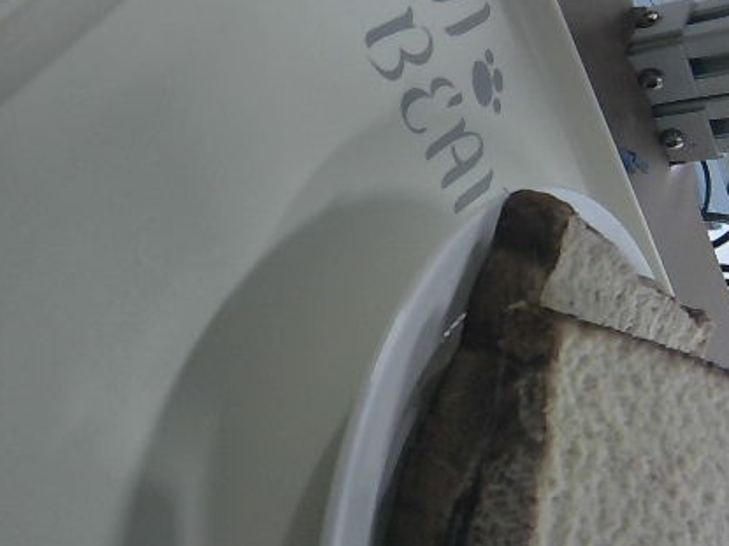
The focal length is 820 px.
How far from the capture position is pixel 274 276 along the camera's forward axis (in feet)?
0.62

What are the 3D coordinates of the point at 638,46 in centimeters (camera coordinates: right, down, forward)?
(11.3, -9.4, 34.5)

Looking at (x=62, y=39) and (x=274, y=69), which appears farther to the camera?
(x=274, y=69)

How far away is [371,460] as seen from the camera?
0.18 m

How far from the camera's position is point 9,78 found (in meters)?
0.14

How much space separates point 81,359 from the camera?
5.87 inches

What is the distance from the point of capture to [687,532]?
0.714ft

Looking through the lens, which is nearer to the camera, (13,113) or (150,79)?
(13,113)

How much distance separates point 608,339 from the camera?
0.639 feet

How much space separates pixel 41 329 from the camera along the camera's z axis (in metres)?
0.14

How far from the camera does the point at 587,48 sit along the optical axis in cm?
32.4

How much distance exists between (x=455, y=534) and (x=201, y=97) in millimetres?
112

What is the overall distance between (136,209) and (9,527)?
2.44 inches

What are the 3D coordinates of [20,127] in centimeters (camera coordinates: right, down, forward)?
(-6.1, -2.6, 14.0)

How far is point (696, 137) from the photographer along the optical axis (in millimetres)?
366

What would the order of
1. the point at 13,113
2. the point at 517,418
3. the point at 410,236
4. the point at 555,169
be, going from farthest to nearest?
1. the point at 555,169
2. the point at 410,236
3. the point at 517,418
4. the point at 13,113

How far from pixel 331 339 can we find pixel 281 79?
65mm

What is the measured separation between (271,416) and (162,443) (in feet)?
0.10

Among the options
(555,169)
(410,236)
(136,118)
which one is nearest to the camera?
(136,118)

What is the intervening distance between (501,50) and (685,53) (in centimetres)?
10.4

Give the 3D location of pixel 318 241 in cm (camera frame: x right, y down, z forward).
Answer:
(-1.1, -0.8, 20.1)

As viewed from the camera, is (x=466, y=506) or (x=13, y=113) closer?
(x=13, y=113)
